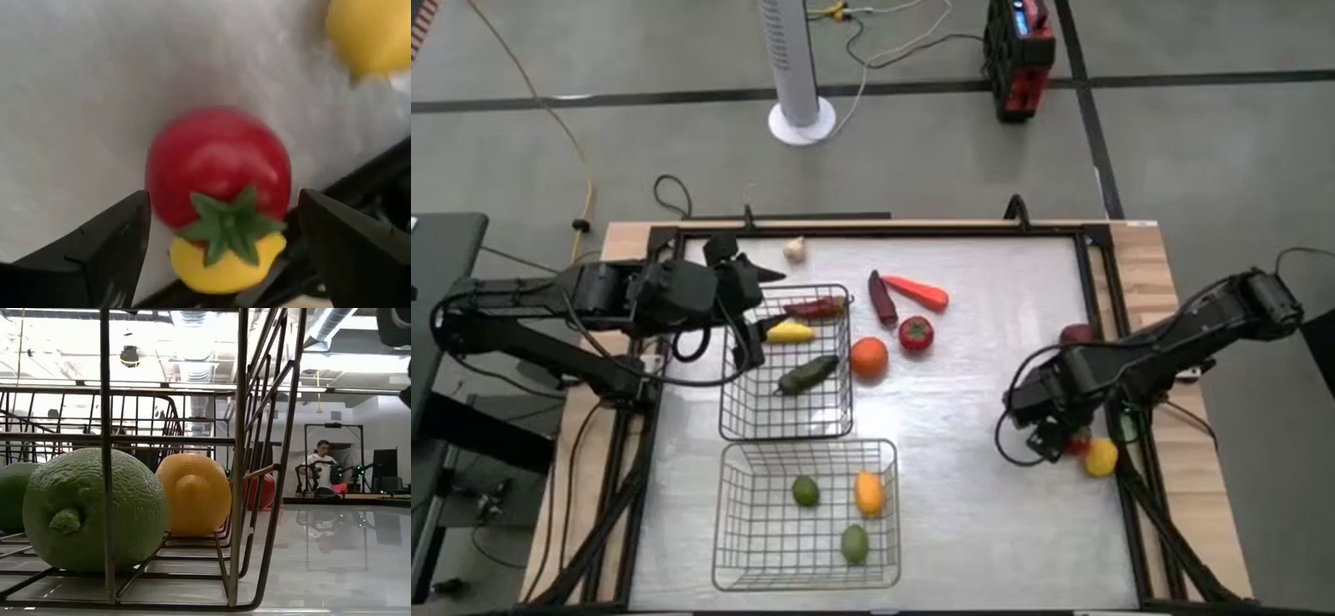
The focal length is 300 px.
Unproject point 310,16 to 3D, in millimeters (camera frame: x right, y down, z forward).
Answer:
(50, -65, 141)

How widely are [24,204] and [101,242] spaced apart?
0.524ft

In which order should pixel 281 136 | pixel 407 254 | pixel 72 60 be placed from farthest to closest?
pixel 281 136, pixel 72 60, pixel 407 254

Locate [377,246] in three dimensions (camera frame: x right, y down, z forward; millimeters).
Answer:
(38, 21, 66)

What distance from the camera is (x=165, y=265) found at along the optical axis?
0.233 m

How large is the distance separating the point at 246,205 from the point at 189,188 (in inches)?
0.91

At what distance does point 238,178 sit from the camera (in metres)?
0.118

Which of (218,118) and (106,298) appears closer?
(106,298)

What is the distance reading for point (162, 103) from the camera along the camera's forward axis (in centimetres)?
16.1

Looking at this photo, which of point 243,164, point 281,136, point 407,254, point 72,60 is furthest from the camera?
point 281,136

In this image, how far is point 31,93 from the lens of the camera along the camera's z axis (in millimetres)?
152

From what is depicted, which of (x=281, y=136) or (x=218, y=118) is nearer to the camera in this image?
(x=218, y=118)

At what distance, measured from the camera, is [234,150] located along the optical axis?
119mm

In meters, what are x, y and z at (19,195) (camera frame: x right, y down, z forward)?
(-0.121, 0.027, 0.189)

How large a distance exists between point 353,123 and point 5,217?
23.3 cm

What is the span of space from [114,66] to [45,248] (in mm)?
106

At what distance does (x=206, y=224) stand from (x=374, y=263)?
6.0 cm

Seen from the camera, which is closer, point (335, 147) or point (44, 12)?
point (44, 12)

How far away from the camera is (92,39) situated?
140mm

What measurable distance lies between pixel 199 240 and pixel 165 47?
0.092 meters

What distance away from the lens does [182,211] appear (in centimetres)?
12.1

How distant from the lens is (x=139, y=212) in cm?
8.9

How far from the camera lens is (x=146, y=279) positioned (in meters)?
0.242
